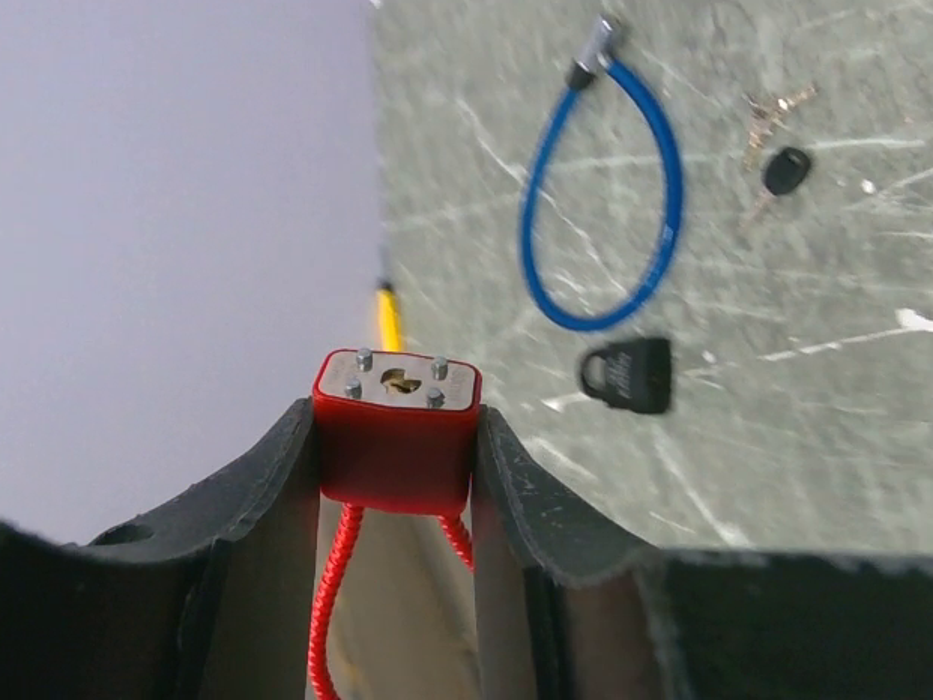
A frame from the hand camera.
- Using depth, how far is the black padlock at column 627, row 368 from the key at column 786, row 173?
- That's roughly 16.7 cm.
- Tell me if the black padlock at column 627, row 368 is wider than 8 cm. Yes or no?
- no
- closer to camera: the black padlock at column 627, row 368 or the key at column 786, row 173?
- The key is nearer.
